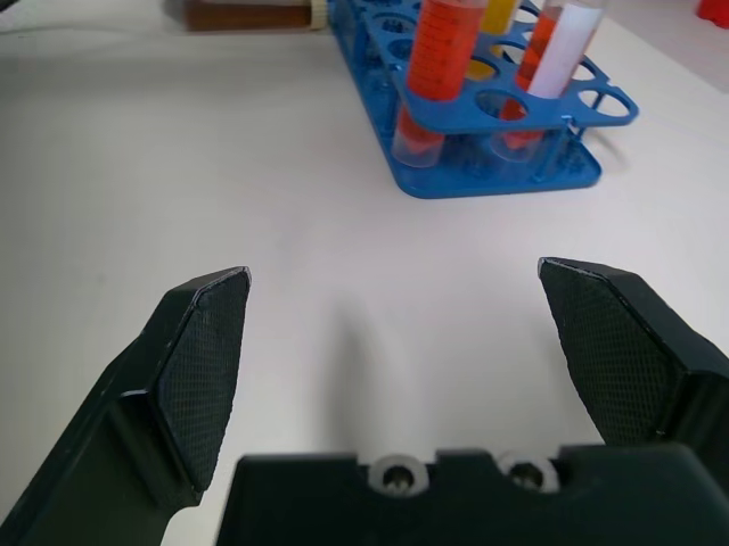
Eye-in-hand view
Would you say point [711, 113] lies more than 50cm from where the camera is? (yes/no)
No

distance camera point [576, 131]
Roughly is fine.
Roughly 28cm from the viewpoint.

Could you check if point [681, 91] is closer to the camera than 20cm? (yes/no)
No

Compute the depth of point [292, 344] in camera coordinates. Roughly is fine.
Close to 17cm.

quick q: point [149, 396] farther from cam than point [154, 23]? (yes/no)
No

